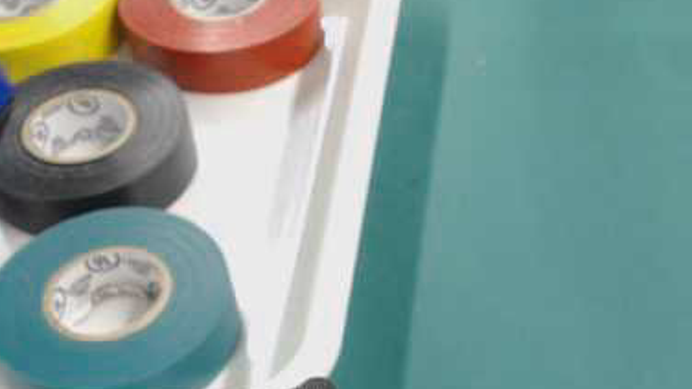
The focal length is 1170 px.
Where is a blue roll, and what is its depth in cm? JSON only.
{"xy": [115, 305], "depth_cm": 36.8}
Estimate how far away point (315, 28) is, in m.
0.44
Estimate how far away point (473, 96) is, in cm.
43.8
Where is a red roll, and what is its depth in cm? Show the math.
Pixel: (225, 15)
Endpoints: (120, 17), (319, 17)
Apparent span = 319 - 120 = 199 px
Physical span ≈ 7.3 cm
Depth = focal length · physical span / apparent span = 1170 · 7.3 / 199 = 42.9 cm
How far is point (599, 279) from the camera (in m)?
0.38
